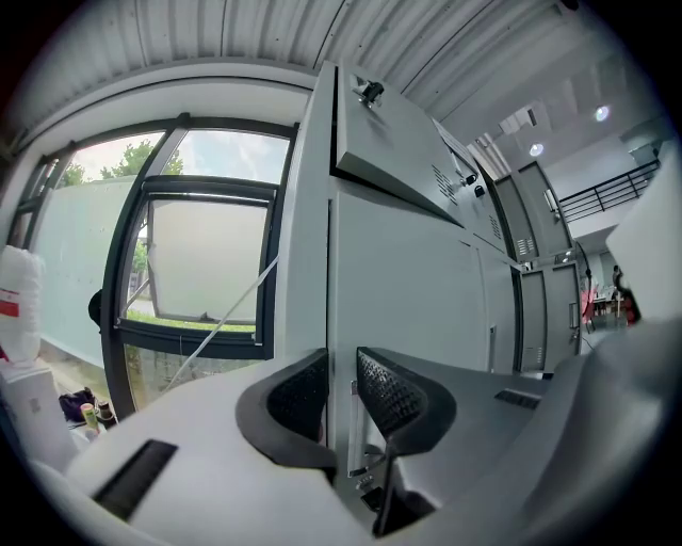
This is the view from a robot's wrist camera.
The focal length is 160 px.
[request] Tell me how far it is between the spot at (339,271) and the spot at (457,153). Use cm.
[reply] 51.8 centimetres.
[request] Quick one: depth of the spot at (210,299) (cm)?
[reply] 77.4 centimetres.
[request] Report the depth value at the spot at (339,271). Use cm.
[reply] 12.4 centimetres.
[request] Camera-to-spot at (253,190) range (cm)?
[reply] 78.7 centimetres.
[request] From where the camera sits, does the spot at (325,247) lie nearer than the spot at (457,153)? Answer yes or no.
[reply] Yes.
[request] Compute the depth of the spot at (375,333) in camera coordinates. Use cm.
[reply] 12.5 centimetres.
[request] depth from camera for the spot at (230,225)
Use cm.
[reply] 81.3 centimetres.
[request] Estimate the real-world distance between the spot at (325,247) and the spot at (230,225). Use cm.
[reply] 95.7 centimetres.
